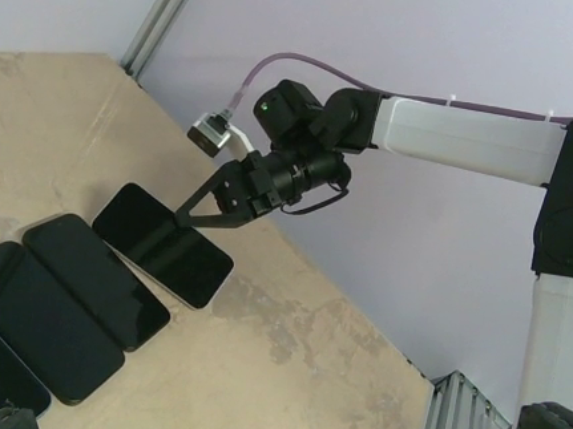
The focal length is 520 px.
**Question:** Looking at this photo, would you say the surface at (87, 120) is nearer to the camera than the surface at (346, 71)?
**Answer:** yes

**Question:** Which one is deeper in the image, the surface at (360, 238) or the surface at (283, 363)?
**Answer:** the surface at (360, 238)

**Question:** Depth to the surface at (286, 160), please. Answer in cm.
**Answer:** 58.0 centimetres

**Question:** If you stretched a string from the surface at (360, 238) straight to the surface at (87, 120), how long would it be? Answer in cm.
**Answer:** 42.8 centimetres

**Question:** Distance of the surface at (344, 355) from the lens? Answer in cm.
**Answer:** 66.1 centimetres

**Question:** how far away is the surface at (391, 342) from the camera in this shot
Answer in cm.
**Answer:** 84.1 centimetres

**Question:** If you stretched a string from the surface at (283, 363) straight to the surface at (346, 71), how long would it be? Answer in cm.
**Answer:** 42.4 centimetres

